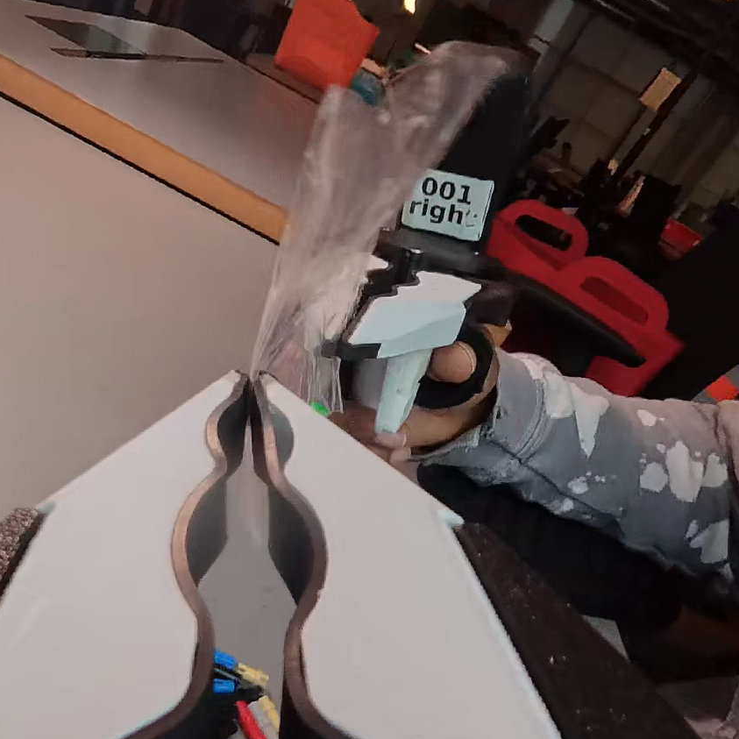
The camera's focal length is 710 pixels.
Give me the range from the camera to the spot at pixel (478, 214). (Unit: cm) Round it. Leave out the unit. 36
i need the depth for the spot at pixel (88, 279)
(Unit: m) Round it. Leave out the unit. 0.45
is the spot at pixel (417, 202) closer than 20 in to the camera yes
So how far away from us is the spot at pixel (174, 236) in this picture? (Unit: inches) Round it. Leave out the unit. 24
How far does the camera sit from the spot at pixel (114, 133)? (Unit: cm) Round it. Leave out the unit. 70
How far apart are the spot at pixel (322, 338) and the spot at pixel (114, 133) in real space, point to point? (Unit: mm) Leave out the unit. 638
